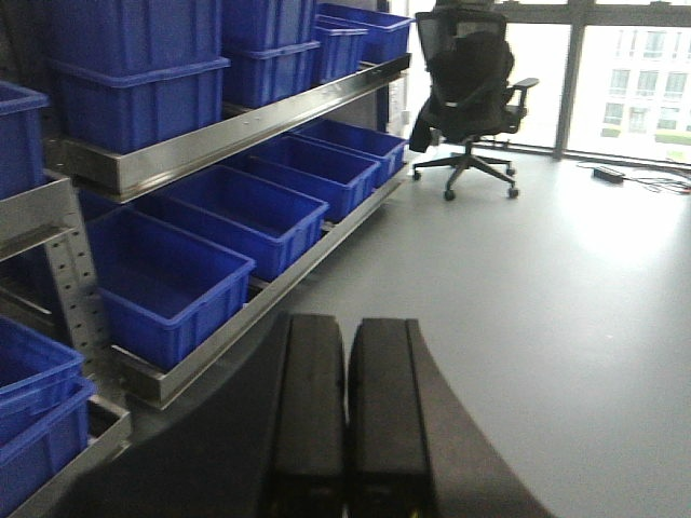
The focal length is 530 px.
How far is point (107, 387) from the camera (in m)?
1.28
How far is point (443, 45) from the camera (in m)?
2.79
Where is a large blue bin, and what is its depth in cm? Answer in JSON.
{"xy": [106, 37], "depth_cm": 99.3}
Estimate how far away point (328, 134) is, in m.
2.79
